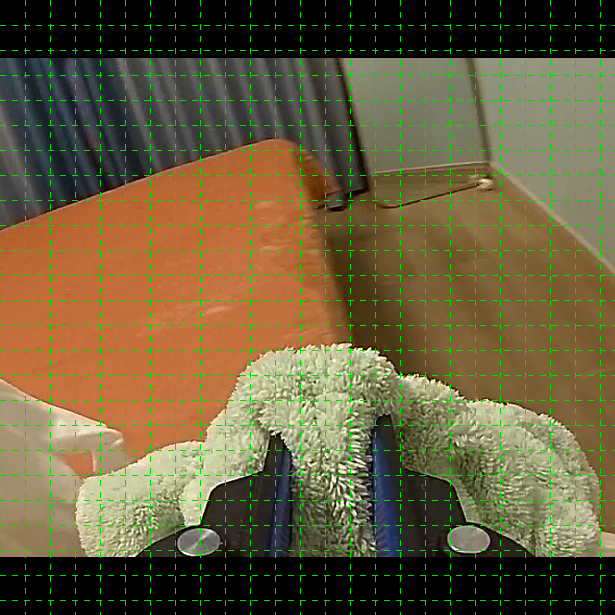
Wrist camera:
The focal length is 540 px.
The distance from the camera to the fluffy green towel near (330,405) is 5 inches.
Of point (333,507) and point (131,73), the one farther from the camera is point (131,73).
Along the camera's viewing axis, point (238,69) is 75 inches out.
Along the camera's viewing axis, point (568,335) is 52 inches out.
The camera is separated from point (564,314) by 54 inches.
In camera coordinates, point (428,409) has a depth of 5 inches.
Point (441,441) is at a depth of 5 inches.
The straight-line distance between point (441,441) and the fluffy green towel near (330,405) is 1 inch.
